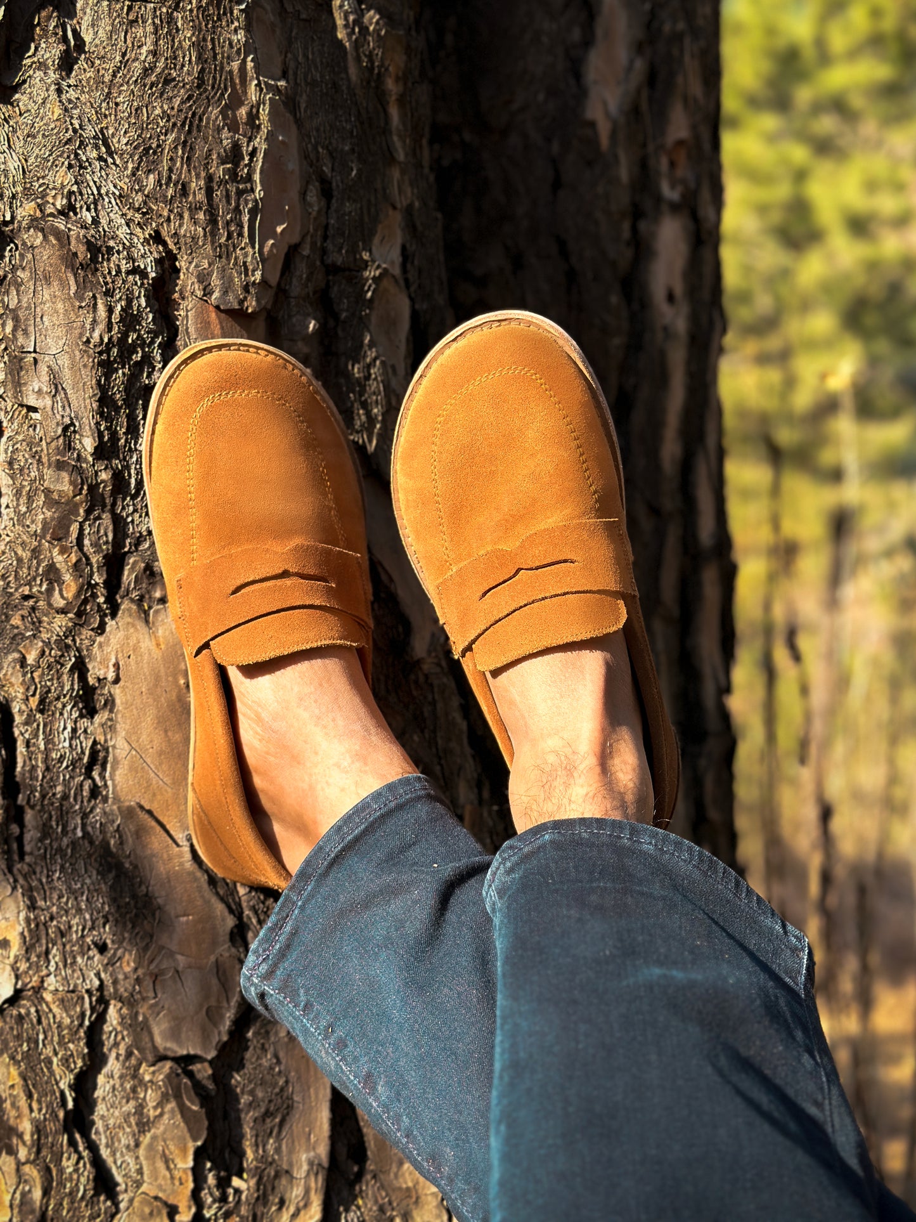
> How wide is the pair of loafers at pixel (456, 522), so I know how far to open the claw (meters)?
0.230 meters
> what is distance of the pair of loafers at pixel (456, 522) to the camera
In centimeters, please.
63.1 centimeters
